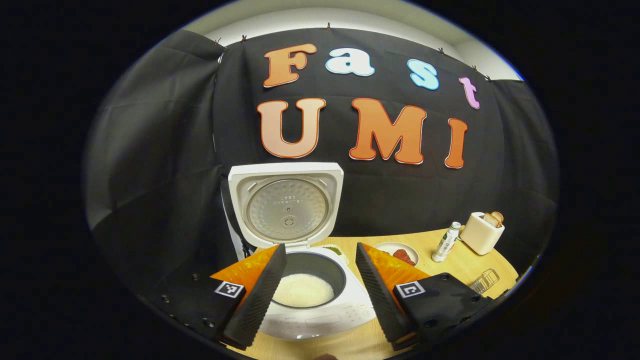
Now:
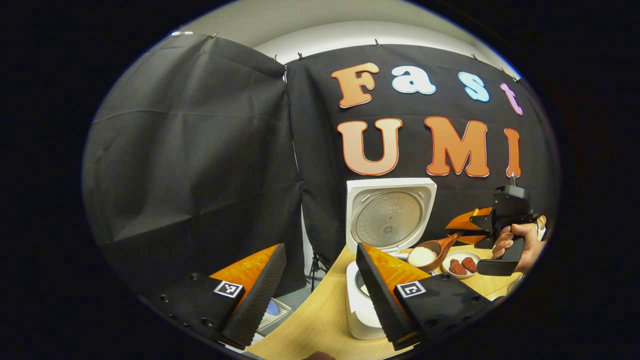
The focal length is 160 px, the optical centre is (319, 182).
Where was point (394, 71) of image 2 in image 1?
[332, 52]
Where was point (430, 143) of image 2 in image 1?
[355, 125]
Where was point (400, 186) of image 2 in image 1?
[294, 172]
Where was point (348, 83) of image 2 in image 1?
[279, 63]
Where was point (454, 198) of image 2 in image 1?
[379, 185]
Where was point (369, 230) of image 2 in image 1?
[265, 222]
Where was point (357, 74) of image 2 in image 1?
[291, 54]
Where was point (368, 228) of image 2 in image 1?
[263, 220]
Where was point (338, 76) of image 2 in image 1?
[270, 56]
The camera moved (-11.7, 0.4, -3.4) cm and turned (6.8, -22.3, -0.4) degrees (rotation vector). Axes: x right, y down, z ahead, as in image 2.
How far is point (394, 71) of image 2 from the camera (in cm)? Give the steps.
Match in image 1: (332, 52)
Lens distortion: too large to triangulate
Estimated depth ≈ 59.5 cm
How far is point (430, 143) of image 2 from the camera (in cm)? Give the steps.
Match in image 1: (355, 125)
Lens distortion: too large to triangulate
Estimated depth ≈ 57.6 cm
